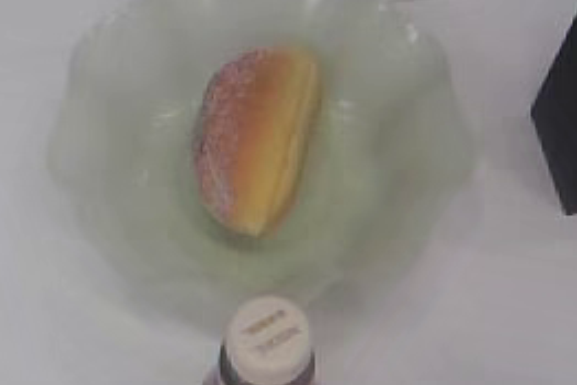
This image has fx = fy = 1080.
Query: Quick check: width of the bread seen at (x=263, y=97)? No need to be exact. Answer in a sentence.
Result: Width-wise, the bread seen at (x=263, y=97) comes in at 6 centimeters.
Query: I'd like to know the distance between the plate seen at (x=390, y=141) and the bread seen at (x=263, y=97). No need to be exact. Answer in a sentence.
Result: Between the plate seen at (x=390, y=141) and the bread seen at (x=263, y=97), the distance is 8 centimeters.
